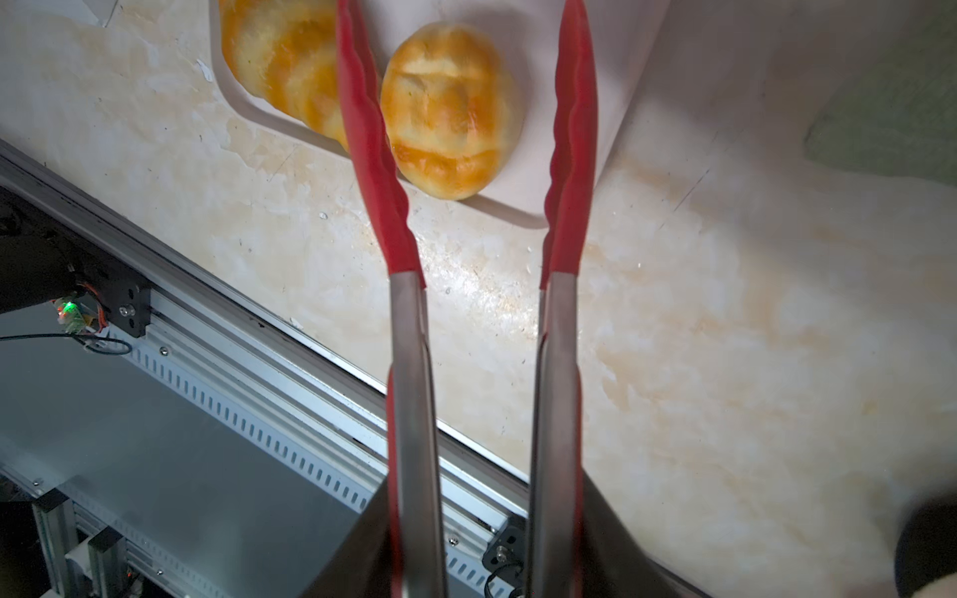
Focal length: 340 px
Q1. Needed: the hand-frame displacement taking the fingertips to the tray @ [520, 23]. Answer in cm. Format: JSON Use signs: + is right and down and forward.
A1. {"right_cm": 2, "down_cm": -13, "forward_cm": 17}

Q2. Find the offset of the round brown bun @ [453, 115] from the fingertip point, expressed in the gripper frame. Answer in cm. Format: JSON Count right and down and forward as positive.
A2. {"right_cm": -2, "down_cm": -9, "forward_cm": 12}

